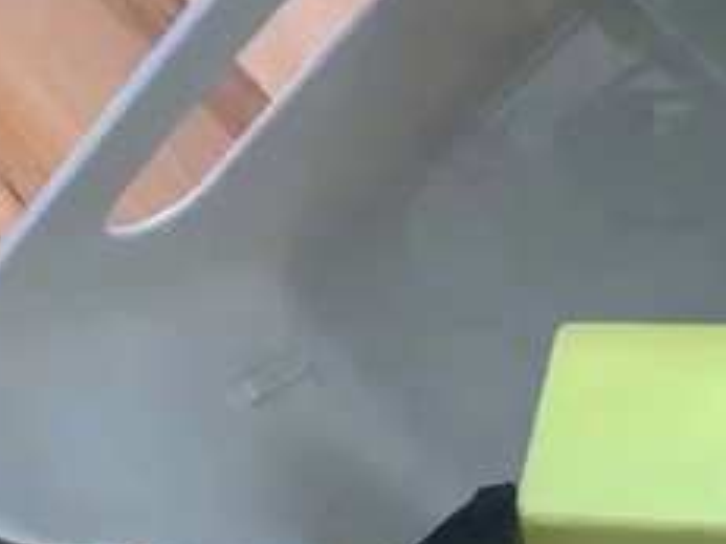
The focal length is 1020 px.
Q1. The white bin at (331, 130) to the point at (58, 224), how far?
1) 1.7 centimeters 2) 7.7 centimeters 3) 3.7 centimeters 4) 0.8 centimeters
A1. 2) 7.7 centimeters

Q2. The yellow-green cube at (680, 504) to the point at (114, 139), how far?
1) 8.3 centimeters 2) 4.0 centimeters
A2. 1) 8.3 centimeters

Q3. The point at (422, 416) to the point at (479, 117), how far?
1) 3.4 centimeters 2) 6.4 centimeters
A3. 2) 6.4 centimeters

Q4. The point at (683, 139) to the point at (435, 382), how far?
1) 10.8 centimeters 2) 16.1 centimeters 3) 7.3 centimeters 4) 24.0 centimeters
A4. 3) 7.3 centimeters

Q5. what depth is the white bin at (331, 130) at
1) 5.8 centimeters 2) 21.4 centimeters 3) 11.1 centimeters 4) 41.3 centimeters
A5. 2) 21.4 centimeters

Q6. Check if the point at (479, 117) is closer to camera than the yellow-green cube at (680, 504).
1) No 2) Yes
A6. 1) No

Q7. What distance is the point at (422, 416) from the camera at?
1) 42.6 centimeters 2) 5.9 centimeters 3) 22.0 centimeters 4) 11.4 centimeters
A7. 3) 22.0 centimeters

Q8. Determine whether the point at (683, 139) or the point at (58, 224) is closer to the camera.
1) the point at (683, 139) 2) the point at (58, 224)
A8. 2) the point at (58, 224)

